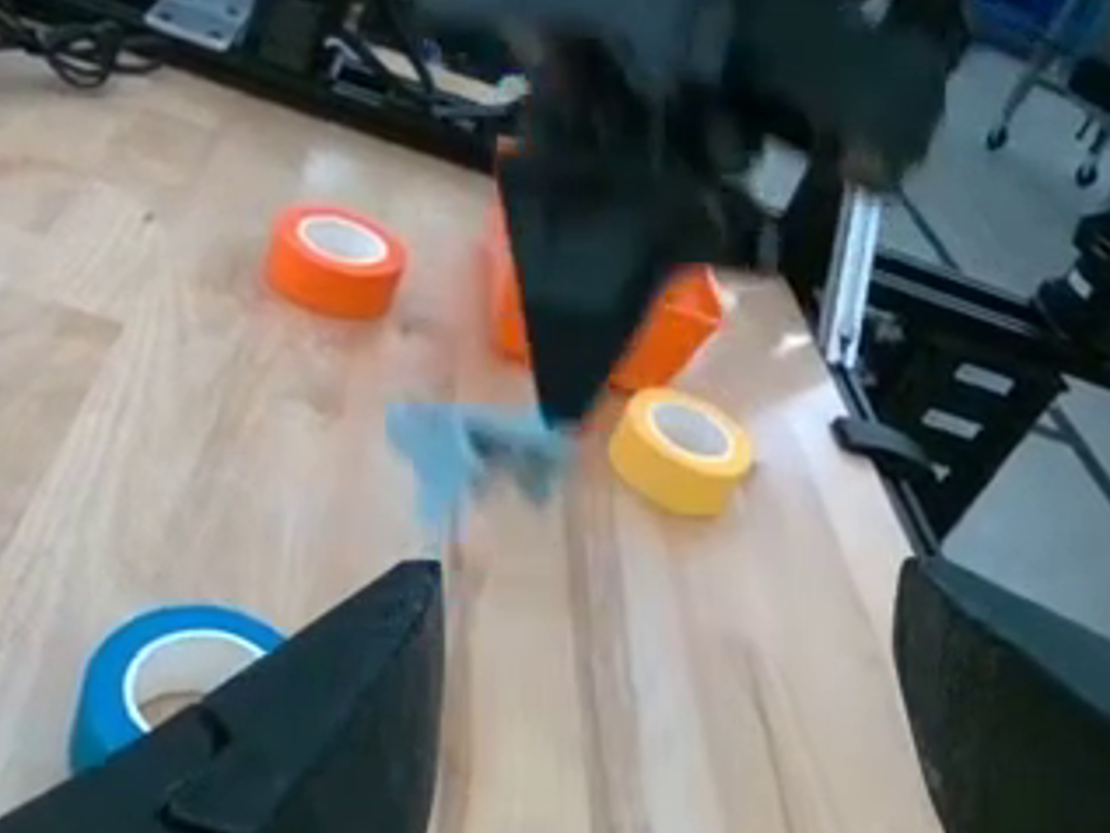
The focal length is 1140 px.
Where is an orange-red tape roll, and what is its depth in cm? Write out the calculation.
Location: (330, 253)
Edges: (269, 240), (396, 282)
Span in pixels = √((396 − 269)² + (282 − 240)²) = 134 px
Physical span ≈ 5.9 cm
Depth = focal length × physical span / span in pixels = 1140 × 5.9 / 134 = 50.2 cm
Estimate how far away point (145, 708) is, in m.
0.29
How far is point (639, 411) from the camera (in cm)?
50.1
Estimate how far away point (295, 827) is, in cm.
6.6
